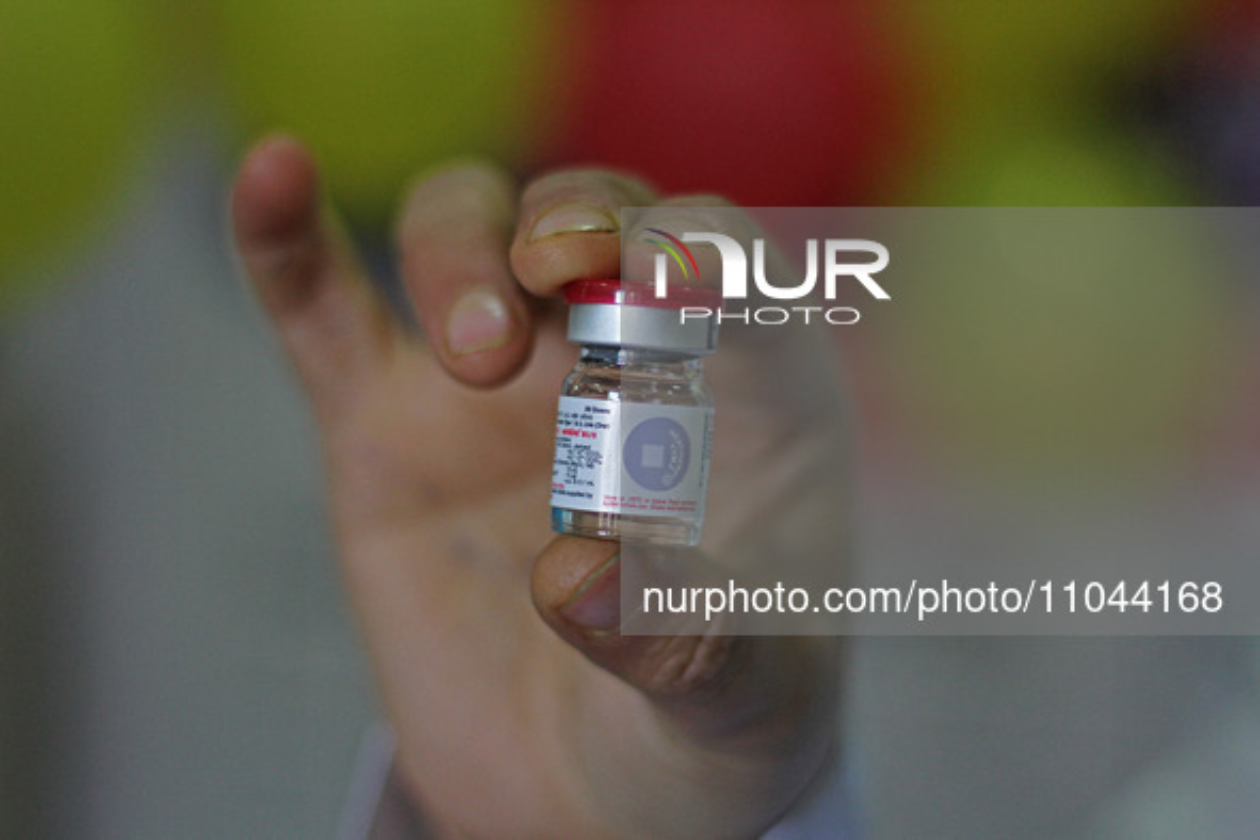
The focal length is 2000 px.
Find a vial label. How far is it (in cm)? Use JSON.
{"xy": [632, 457], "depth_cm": 29.3}
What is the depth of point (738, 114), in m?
0.334
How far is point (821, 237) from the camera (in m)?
0.331
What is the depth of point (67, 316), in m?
0.343
